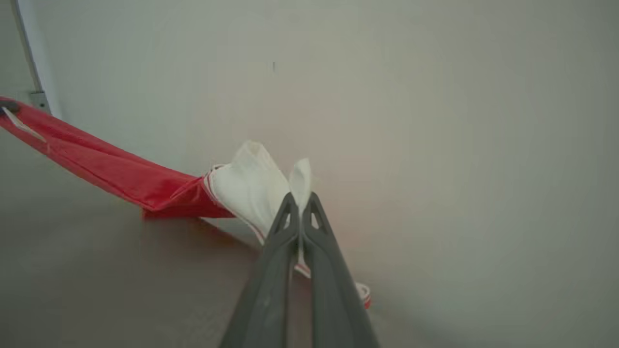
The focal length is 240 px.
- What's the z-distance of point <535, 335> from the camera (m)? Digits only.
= 0.302
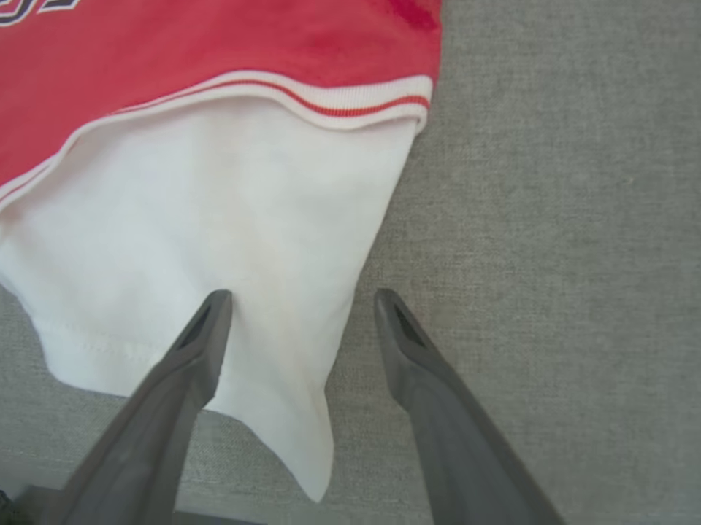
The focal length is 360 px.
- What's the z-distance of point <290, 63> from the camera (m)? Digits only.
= 0.113
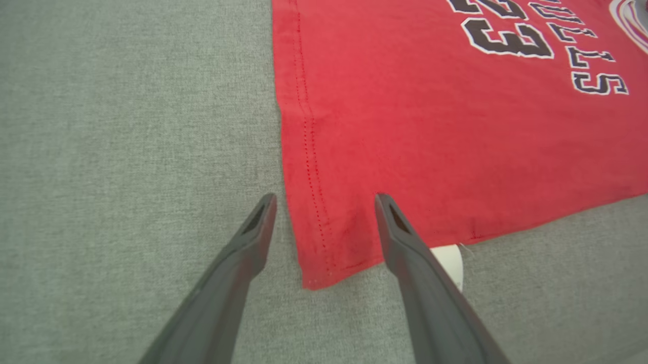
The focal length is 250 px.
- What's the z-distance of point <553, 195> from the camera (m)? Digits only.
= 0.142
